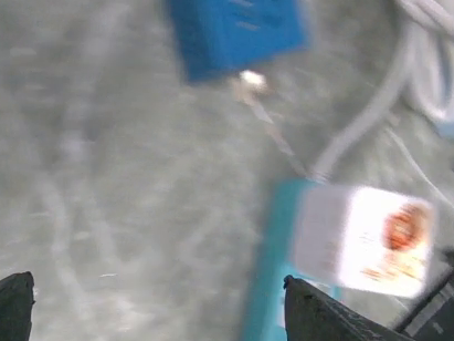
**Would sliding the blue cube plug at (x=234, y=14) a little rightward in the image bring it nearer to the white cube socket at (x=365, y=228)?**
Yes.

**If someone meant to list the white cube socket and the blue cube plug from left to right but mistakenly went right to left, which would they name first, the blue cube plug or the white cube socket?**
The white cube socket.

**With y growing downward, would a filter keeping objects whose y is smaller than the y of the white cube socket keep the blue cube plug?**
Yes.

